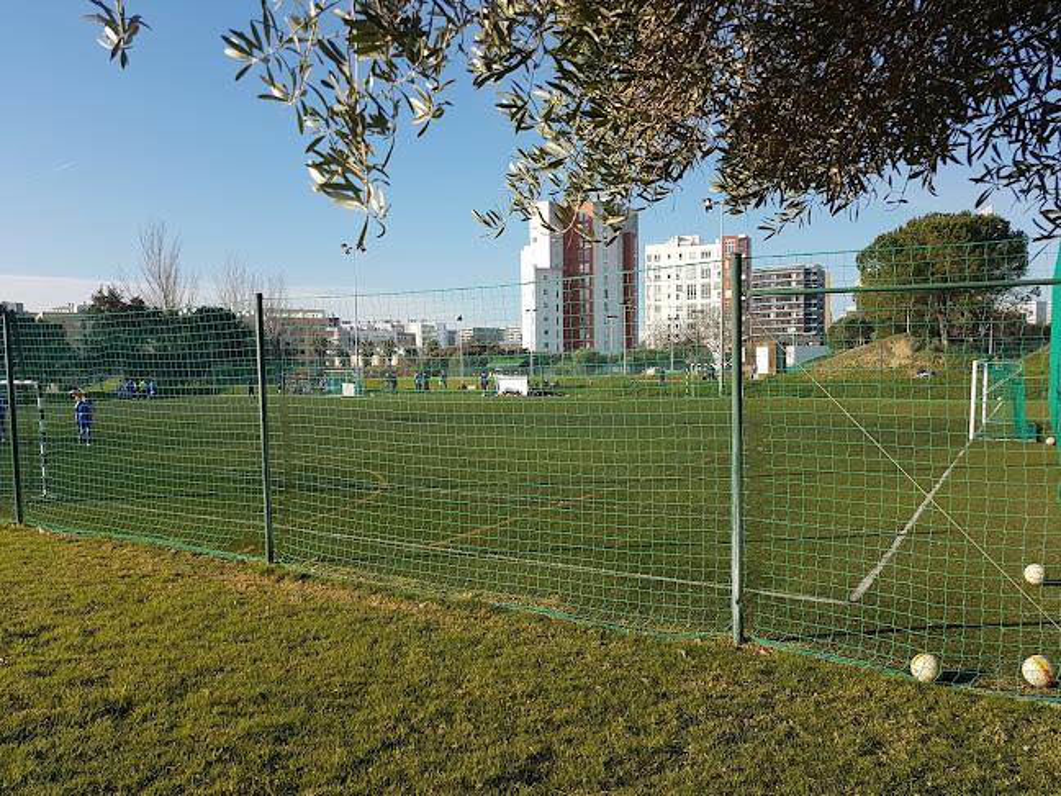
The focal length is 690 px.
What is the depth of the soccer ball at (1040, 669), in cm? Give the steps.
Edges: (1021, 671), (1055, 671)
True size ≈ 19.5 cm
Size in pixels = 1055 − 1021 = 34 px
Distance = focal length × true size ÷ size in pixels = 690 × 19.5 ÷ 34 = 395.7 cm
